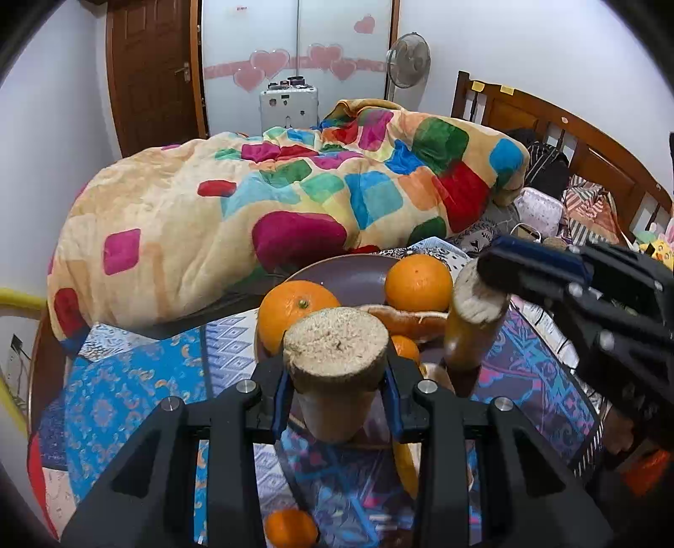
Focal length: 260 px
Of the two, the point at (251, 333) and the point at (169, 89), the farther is the point at (169, 89).
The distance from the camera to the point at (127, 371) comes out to 18.1 cm.
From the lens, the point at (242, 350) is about 21.6 cm away.
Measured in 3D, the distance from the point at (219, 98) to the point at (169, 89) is 76.0 cm.
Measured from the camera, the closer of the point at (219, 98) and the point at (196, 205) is the point at (196, 205).
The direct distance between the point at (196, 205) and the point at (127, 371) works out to 33.0 cm.
